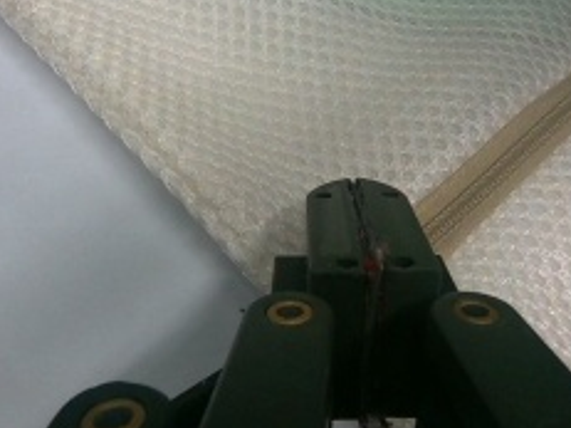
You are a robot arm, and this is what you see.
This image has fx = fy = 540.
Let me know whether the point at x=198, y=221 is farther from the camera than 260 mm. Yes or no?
no
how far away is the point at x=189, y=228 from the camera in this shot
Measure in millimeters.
116 mm.
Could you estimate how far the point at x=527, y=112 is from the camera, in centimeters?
13.4 cm from the camera.
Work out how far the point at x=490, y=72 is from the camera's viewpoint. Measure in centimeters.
Its depth is about 13.7 cm.
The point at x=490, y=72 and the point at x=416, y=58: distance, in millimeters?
It's about 20 mm.
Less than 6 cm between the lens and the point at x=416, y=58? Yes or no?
no
